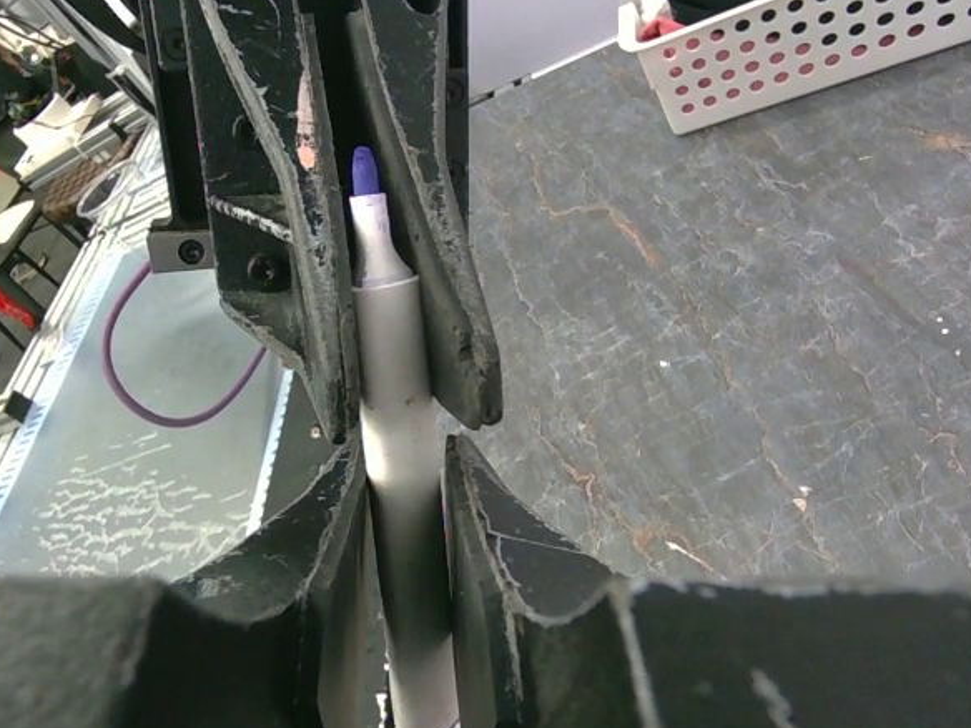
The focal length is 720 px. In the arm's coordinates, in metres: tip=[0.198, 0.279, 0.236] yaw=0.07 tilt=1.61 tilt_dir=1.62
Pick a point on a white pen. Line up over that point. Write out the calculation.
White pen: at (398, 406)
Where the gripper would land: (668, 725)
Gap right in the picture ≈ 0.016 m (measured in the arm's xy plane; from this camera angle, the point appears left of the landing spot)
Gap up in the picture ≈ -0.017 m (measured in the arm's xy plane; from this camera angle, the point appears above the landing spot)
Picture right, in the arm's axes = (cos(yaw), sin(yaw)) = (cos(0.07), sin(0.07)) = (0.998, 0.070)
Picture up, in the arm's axes = (-sin(yaw), cos(yaw)) = (-0.070, 0.998)
Move = gap right × picture right + gap up × picture up = 0.016 × (0.998, 0.070) + (-0.017) × (-0.070, 0.998) = (0.017, -0.016) m
Target = tip + move = (0.198, 0.279) + (0.017, -0.016) = (0.215, 0.263) m
Length of the move = √(0.017² + (-0.016)²) = 0.023 m
Lined up to begin with (within 0.02 m)? 0.023 ≥ 0.02, so no
